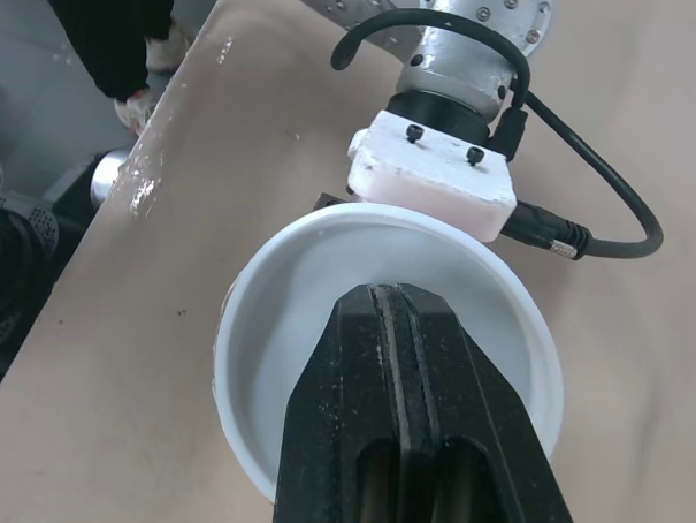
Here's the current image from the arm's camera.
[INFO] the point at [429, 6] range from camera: 18.2 cm
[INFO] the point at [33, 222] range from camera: 31.4 cm
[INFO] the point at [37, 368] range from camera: 21.9 cm
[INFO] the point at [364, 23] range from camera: 17.9 cm
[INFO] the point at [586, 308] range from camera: 23.1 cm
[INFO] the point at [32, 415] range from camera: 21.2 cm
